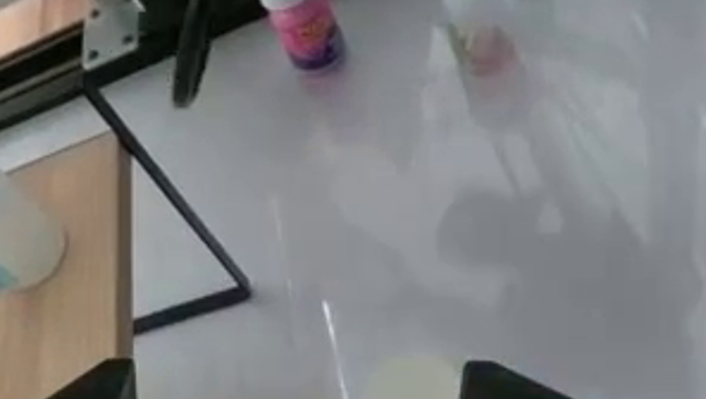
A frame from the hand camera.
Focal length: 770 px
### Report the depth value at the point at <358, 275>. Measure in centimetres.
about 42.8 centimeters

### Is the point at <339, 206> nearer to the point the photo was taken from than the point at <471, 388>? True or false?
false

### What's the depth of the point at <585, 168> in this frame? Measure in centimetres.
about 42.7 centimeters

